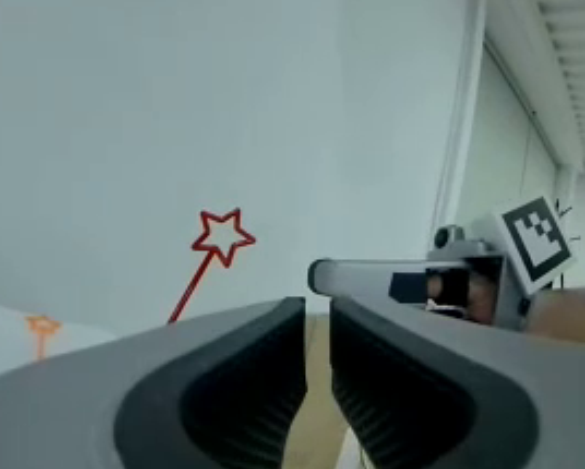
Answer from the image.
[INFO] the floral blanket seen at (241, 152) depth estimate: floral blanket not found
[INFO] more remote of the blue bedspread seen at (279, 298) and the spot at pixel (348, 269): no blue bedspread visible
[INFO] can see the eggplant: NO
